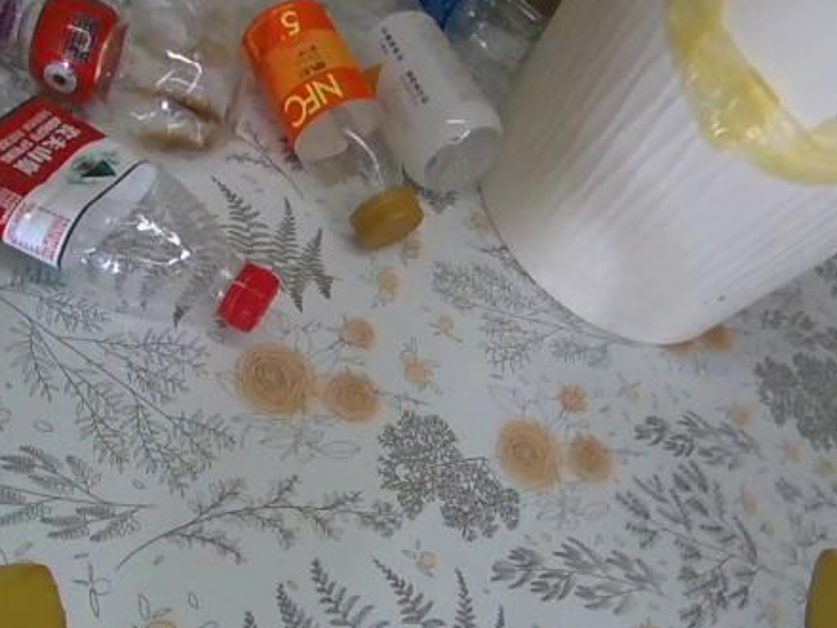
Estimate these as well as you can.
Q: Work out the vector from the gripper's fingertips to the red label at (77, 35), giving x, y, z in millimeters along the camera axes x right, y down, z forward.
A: (-175, -181, 282)
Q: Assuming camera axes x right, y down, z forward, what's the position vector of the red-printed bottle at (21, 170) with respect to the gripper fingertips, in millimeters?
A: (-180, -103, 239)
